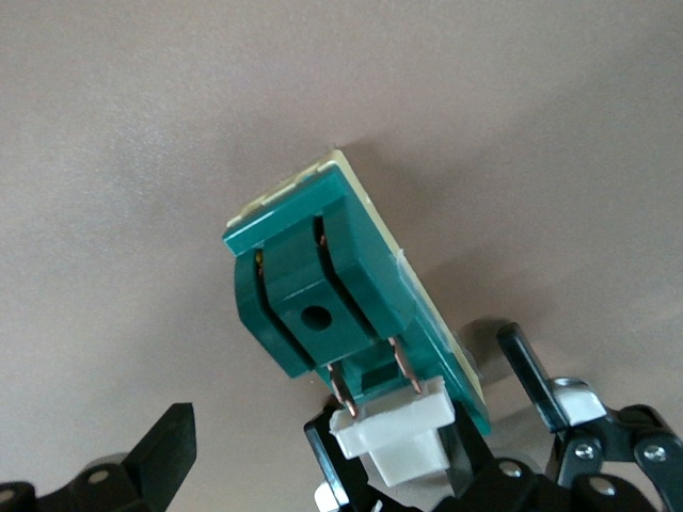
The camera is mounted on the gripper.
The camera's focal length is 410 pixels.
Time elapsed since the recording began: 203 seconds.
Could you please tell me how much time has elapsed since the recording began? 203 seconds
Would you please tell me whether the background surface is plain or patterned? The background surface is plain.
Can you tell if the spot at pixel (495, 157) is more than 3 inches away from the camera? Format: JSON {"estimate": true}
Which object, the spot at pixel (252, 349) or the switch at (321, 289), has more distance to the camera? Format: JSON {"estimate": "spot at pixel (252, 349)"}
Determine whether the spot at pixel (190, 453) or the spot at pixel (398, 325) is closer to the camera. Format: JSON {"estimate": "spot at pixel (398, 325)"}
Need depth of the spot at pixel (542, 337) from the camera. [inches] Format: JSON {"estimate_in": 6.6}
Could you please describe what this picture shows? A teal plastic device with a cream backing, two copper-coloured prongs and a white plastic end piece sits against a plain pale surface, with black gripper parts along the bottom edge.
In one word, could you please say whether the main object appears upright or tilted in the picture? Tilted
